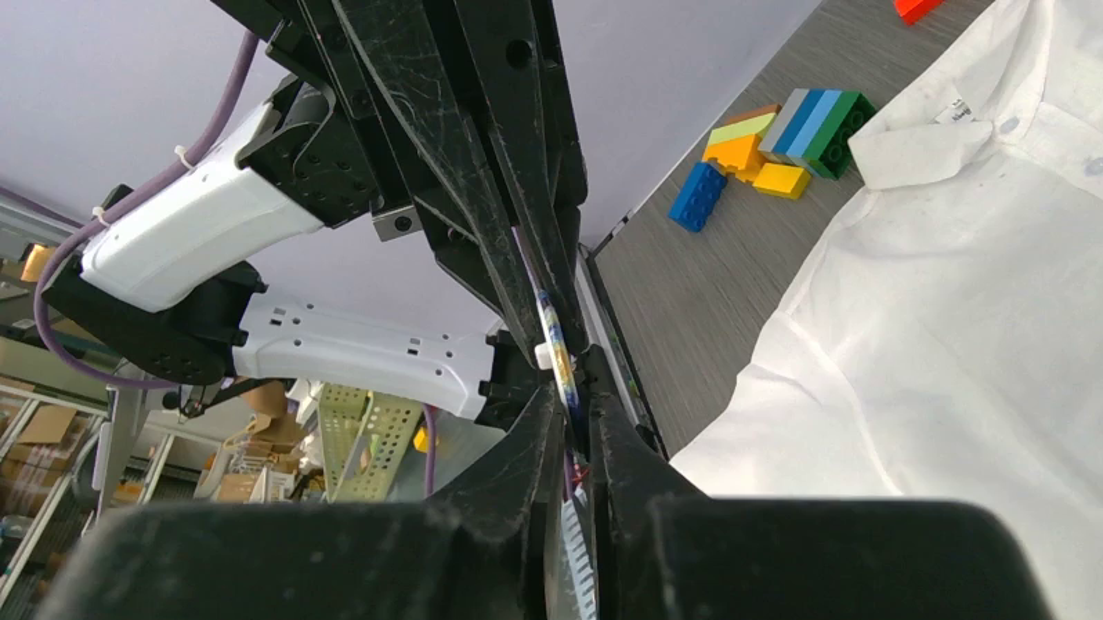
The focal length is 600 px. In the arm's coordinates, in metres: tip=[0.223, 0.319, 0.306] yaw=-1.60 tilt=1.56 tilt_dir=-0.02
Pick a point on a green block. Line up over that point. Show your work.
Green block: at (828, 152)
Where the gripper would land: (990, 602)
Gap right in the image ≈ 0.017 m, ignoring height (the point only appears left of the landing spot because of the viewpoint)
Gap up in the image ≈ 0.344 m
Image right, in the arm's axes = (cos(yaw), sin(yaw)) = (cos(-1.60), sin(-1.60)) = (-0.029, -1.000)
Image up, in the arm's axes = (-sin(yaw), cos(yaw)) = (1.000, -0.029)
Move = gap right × image right + gap up × image up = 0.017 × (-0.029, -1.000) + 0.344 × (1.000, -0.029) = (0.344, -0.027) m
New position = tip + move = (0.223, 0.319) + (0.344, -0.027) = (0.567, 0.292) m
Distance to move = √(0.344² + (-0.027)²) = 0.345 m
Lined up to begin with (within 0.02 m)? 0.345 ≥ 0.02, so no
